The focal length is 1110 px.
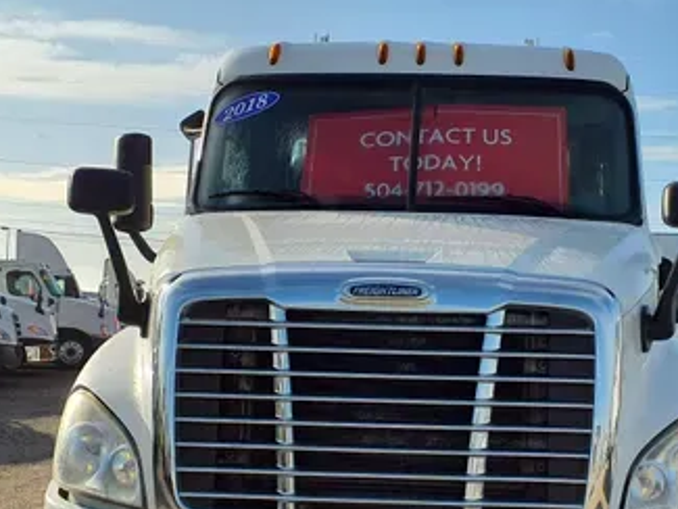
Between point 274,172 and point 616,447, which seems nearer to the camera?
point 616,447

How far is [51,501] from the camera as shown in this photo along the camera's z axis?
360cm

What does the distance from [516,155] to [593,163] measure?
36 centimetres

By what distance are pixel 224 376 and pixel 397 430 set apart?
0.57 metres

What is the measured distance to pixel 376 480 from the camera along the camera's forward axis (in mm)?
3391

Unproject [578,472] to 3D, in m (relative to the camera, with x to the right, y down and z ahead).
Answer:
(0.73, 0.66, 3.32)

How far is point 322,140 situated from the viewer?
4.89 metres

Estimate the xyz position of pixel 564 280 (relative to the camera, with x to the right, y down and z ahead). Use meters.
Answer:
(0.72, 0.08, 3.50)

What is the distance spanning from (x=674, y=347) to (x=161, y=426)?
1.82 meters

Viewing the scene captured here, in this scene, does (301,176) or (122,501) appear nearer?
(122,501)

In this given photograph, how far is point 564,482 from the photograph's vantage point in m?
3.30

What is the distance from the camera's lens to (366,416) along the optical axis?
3445mm

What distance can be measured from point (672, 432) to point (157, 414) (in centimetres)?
162

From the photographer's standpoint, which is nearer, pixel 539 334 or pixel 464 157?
pixel 539 334

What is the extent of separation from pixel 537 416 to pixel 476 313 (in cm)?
37

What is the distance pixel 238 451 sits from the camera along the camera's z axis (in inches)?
136

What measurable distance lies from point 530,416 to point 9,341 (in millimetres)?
18100

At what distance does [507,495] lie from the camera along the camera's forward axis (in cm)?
336

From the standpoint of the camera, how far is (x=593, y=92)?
5.01 m

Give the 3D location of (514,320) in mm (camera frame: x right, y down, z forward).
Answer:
(542, 203, 3404)

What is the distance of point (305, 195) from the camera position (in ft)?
15.6
